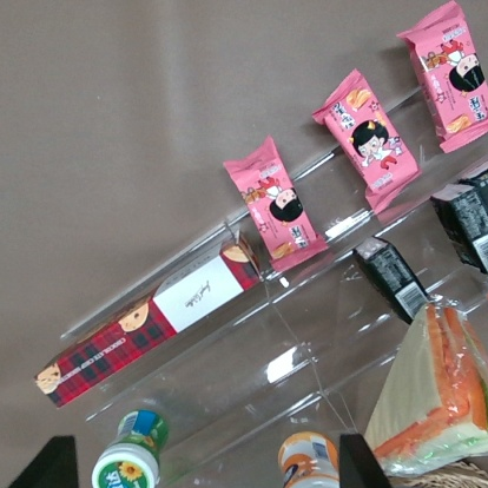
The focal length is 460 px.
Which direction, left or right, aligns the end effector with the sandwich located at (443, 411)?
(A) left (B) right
B
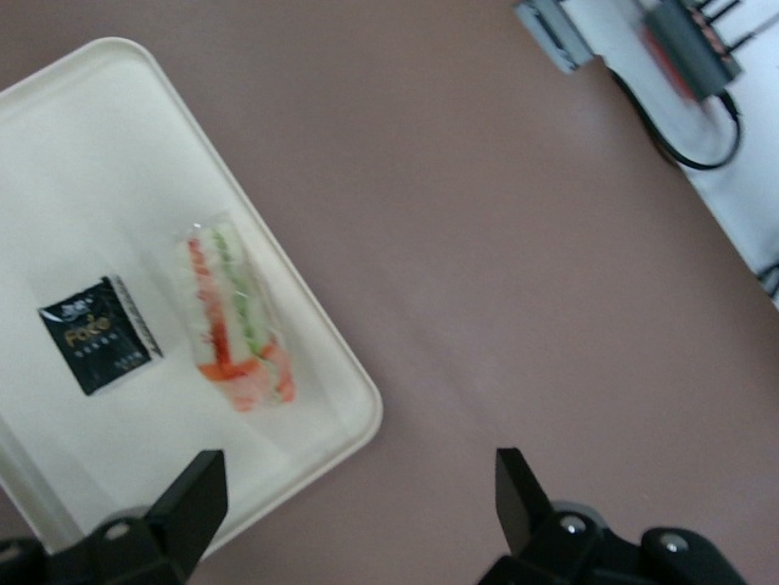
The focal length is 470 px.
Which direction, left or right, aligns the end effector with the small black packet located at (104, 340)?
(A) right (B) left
B
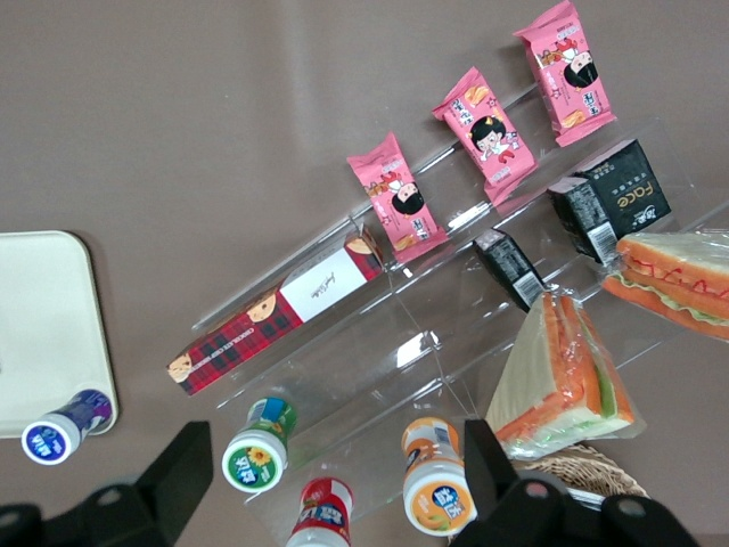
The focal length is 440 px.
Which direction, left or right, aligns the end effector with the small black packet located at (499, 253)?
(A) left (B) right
B
